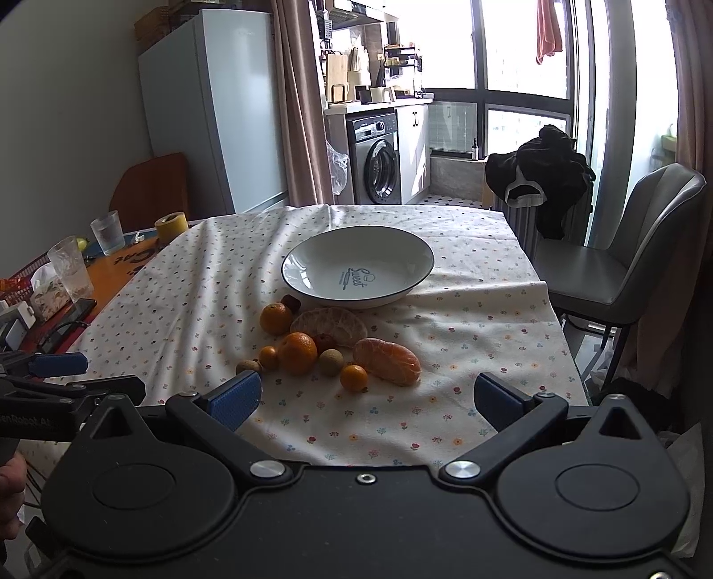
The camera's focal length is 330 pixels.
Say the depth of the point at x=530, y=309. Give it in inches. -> 15.1 in
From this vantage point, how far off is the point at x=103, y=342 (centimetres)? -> 38.8 cm
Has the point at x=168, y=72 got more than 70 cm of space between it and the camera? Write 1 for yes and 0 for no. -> 1
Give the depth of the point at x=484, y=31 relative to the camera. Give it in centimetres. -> 199.4 cm
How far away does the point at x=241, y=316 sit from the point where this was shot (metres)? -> 0.420 m
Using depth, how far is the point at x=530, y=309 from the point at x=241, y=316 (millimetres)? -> 374 mm
